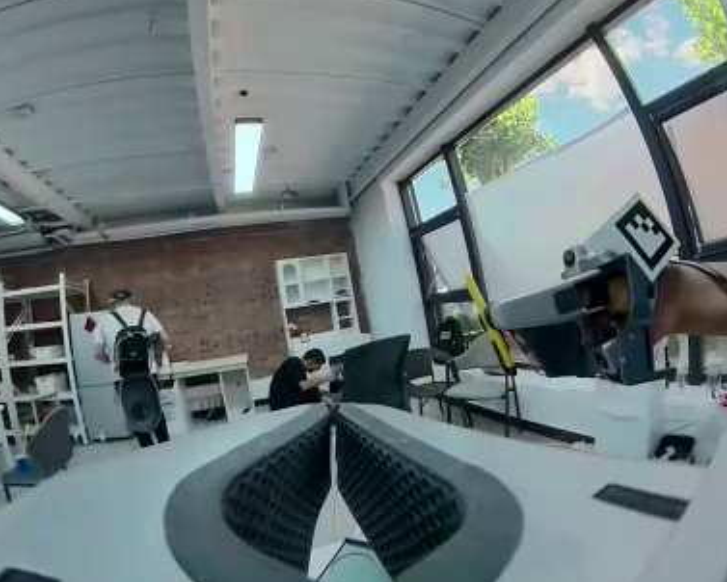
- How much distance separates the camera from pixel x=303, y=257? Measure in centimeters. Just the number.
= 444
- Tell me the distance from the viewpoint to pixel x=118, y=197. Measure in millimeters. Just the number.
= 2976
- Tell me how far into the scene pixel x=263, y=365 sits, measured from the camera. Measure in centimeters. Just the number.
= 415
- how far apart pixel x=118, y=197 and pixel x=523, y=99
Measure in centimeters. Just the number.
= 482
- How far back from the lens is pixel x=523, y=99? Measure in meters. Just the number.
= 2.13
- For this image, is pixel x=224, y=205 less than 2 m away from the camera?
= No.
